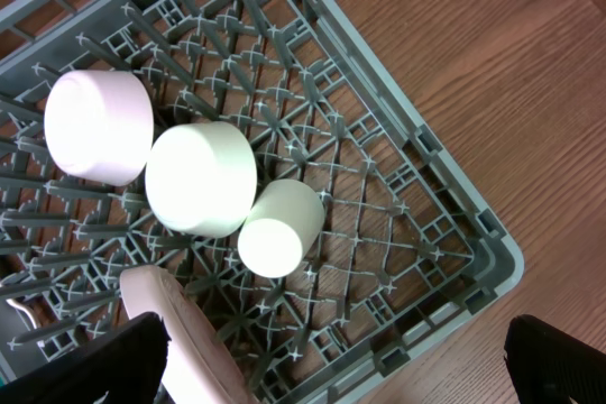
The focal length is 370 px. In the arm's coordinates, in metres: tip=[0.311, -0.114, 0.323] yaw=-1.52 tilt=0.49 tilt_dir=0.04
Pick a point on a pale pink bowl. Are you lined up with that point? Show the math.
Pale pink bowl: at (98, 110)
Spot straight below the gripper: (334, 247)
Offset right in the picture ≈ -0.214 m
Offset up in the picture ≈ 0.127 m
Picture right, in the arm's axes = (cos(yaw), sin(yaw)) = (cos(-1.52), sin(-1.52)) = (0.051, -0.999)
Picture up, in the arm's axes = (-sin(yaw), cos(yaw)) = (0.999, 0.051)
Move = offset right * picture right + offset up * picture up = -0.214 * (0.051, -0.999) + 0.127 * (0.999, 0.051) = (0.116, 0.220) m
Target = tip + move = (0.311, -0.114) + (0.116, 0.220) = (0.427, 0.106) m
Length of the move = sqrt(0.116^2 + 0.220^2) = 0.249 m
Lined up (within 0.02 m)? 0.249 >= 0.02, so no
